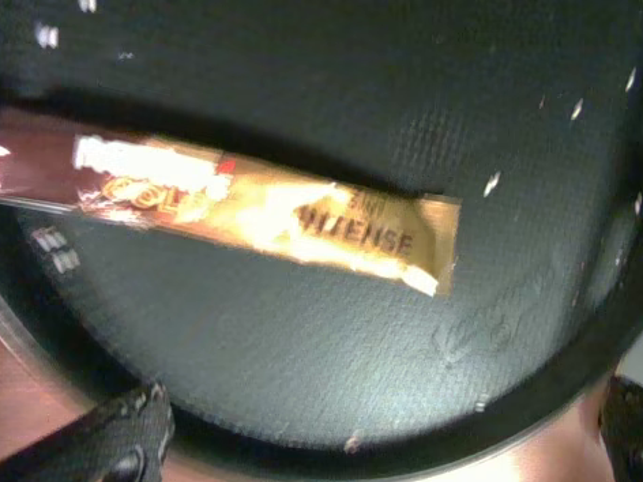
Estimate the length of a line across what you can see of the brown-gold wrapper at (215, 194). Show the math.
Actual size ≈ 3.6 cm
Edge pixels: (206, 239), (225, 152)
Apparent size = √((225 − 206)² + (239 − 152)²) = 89 px
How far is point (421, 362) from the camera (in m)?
0.245
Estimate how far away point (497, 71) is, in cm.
21.7
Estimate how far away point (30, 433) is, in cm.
18.7
